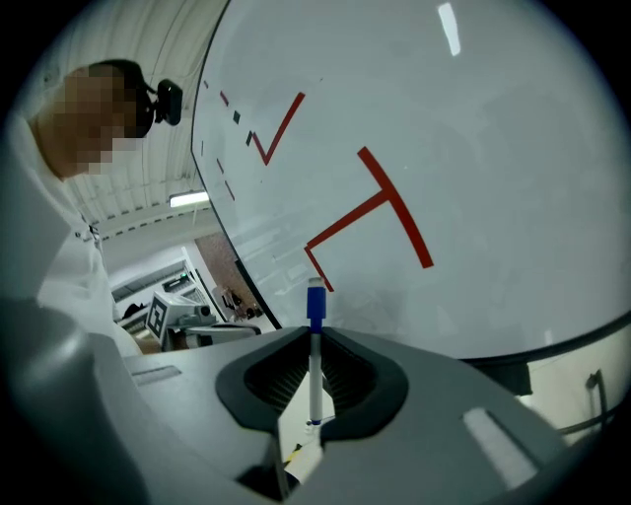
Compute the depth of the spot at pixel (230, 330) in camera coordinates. Approx. 16.3 cm
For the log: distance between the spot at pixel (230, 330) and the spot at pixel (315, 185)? Approx. 21.0 cm
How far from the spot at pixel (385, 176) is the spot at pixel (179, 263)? Approx. 258.8 cm
